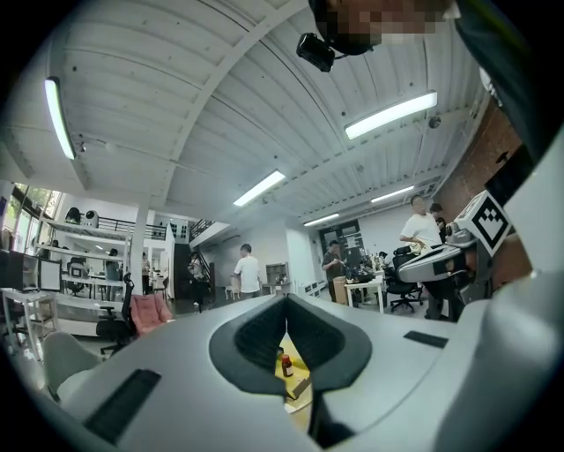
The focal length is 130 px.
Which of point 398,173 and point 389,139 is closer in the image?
point 389,139

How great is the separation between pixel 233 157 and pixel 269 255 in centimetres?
331.2

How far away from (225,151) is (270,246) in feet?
10.879

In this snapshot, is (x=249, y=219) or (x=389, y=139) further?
(x=249, y=219)

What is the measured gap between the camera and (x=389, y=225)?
14.447 feet

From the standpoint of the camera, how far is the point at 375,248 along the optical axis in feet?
15.113

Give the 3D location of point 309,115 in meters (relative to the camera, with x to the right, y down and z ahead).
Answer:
(0.296, -1.405, 1.362)

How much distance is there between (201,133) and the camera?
4.454ft

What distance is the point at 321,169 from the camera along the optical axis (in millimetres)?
2309

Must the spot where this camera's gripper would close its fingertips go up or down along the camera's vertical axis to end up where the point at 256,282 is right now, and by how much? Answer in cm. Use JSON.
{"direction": "down", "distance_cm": 96.2}

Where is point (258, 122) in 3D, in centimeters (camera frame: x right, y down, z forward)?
(-33.8, -131.1, 138.7)

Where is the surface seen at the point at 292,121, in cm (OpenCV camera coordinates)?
(7.9, -135.8, 143.7)

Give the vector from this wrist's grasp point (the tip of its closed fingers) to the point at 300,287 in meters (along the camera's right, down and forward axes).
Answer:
(0.424, 1.768, 3.774)

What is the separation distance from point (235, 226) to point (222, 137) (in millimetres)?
3188

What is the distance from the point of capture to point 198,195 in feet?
8.807

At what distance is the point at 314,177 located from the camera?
241.6 cm

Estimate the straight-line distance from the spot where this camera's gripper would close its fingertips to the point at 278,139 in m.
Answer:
2.053

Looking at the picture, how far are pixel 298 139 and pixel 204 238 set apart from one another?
530.5cm

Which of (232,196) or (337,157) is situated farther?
(232,196)

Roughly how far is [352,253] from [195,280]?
5356mm

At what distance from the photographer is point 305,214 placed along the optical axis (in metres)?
4.709

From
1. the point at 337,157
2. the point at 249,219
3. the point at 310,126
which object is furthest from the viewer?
the point at 249,219

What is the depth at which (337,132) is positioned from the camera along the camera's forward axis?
163.3 cm

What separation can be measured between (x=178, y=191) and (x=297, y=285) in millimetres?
4083

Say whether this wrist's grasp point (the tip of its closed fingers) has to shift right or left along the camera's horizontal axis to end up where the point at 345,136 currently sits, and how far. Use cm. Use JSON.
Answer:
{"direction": "right", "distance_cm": 90.0}

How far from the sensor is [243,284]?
2239 millimetres

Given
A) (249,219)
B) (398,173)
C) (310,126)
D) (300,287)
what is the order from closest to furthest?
(310,126), (398,173), (300,287), (249,219)
